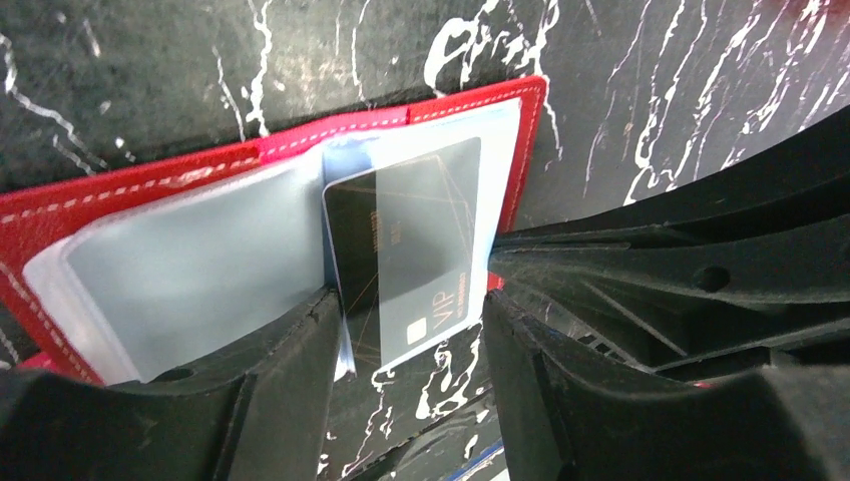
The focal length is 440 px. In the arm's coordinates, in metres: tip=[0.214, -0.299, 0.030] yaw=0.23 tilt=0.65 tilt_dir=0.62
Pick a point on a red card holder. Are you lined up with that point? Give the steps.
Red card holder: at (48, 210)
Going straight down, the gripper lands at: (399, 285)
Offset right in the picture ≈ -0.080 m
Offset up in the picture ≈ 0.057 m
Picture right, in the arm's axes = (cos(yaw), sin(yaw)) = (cos(0.23), sin(0.23)) = (0.974, 0.228)
Picture up, in the arm's axes = (-sin(yaw), cos(yaw)) = (-0.228, 0.974)
Move = offset right · picture right + offset up · picture up = -0.080 · (0.974, 0.228) + 0.057 · (-0.228, 0.974) = (-0.091, 0.037) m
Target = tip + move = (0.214, -0.299) + (-0.091, 0.037) = (0.123, -0.262) m
Distance to move = √((-0.091)² + 0.037²) = 0.098 m
Lined up (within 0.02 m)? 0.098 ≥ 0.02, so no
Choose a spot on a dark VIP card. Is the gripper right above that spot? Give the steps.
Dark VIP card: at (402, 207)
Going straight down, the gripper lands at: (399, 285)
Offset right in the picture ≈ 0.002 m
Offset up in the picture ≈ 0.031 m
Picture right, in the arm's axes = (cos(yaw), sin(yaw)) = (cos(0.23), sin(0.23)) = (0.974, 0.228)
Picture up, in the arm's axes = (-sin(yaw), cos(yaw)) = (-0.228, 0.974)
Move = offset right · picture right + offset up · picture up = 0.002 · (0.974, 0.228) + 0.031 · (-0.228, 0.974) = (-0.005, 0.031) m
Target = tip + move = (0.214, -0.299) + (-0.005, 0.031) = (0.209, -0.268) m
Distance to move = √((-0.005)² + 0.031²) = 0.031 m
Lined up (within 0.02 m)? 0.031 ≥ 0.02, so no
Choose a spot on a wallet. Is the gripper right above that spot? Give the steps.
Wallet: at (163, 253)
Going straight down, the gripper lands at: (399, 285)
Offset right in the picture ≈ -0.064 m
Offset up in the picture ≈ 0.040 m
Picture right, in the arm's axes = (cos(yaw), sin(yaw)) = (cos(0.23), sin(0.23)) = (0.974, 0.228)
Picture up, in the arm's axes = (-sin(yaw), cos(yaw)) = (-0.228, 0.974)
Move = offset right · picture right + offset up · picture up = -0.064 · (0.974, 0.228) + 0.040 · (-0.228, 0.974) = (-0.071, 0.024) m
Target = tip + move = (0.214, -0.299) + (-0.071, 0.024) = (0.143, -0.275) m
Distance to move = √((-0.071)² + 0.024²) = 0.075 m
Lined up (within 0.02 m)? 0.075 ≥ 0.02, so no
